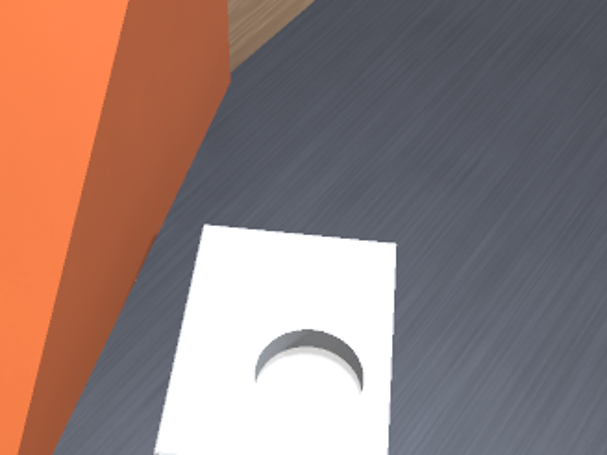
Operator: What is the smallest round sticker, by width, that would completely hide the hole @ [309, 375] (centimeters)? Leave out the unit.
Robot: 2.6
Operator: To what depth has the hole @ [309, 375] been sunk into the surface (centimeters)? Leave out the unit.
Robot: 0.8
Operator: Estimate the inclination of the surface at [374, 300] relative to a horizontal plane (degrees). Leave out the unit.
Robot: 0
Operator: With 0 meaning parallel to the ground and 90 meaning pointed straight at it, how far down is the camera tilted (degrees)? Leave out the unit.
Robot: 50
